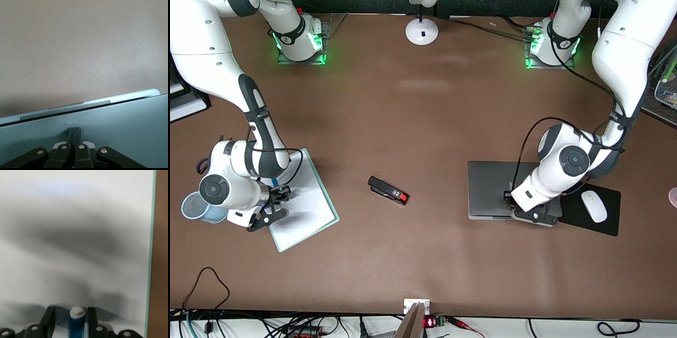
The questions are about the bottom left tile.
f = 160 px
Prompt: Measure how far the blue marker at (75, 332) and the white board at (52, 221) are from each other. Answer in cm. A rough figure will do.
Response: 10 cm

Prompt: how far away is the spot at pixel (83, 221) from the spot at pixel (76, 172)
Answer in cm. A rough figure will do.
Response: 4 cm

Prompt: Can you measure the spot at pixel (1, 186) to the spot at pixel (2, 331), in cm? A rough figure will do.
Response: 11 cm

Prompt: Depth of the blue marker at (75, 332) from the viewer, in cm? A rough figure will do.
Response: 15 cm

